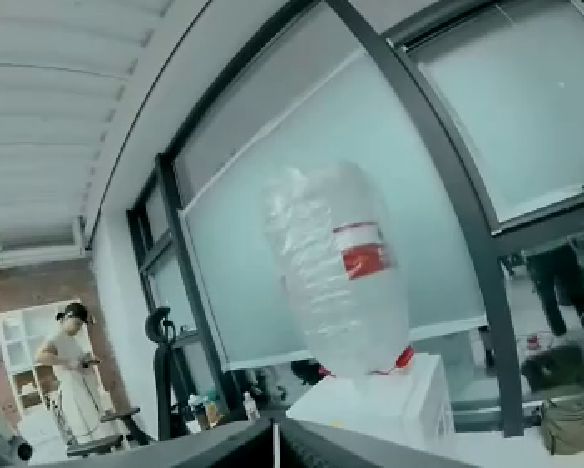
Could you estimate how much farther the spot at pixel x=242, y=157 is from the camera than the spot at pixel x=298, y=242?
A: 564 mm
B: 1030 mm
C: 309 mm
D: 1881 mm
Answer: B
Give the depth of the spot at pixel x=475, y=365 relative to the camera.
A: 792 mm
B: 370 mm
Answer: A
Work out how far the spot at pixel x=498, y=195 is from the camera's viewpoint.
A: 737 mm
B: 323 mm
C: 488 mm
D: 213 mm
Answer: A
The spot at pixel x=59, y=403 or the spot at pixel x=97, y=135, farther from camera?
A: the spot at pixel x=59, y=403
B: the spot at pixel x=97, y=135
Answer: B
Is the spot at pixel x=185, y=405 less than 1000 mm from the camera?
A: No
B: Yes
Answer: A
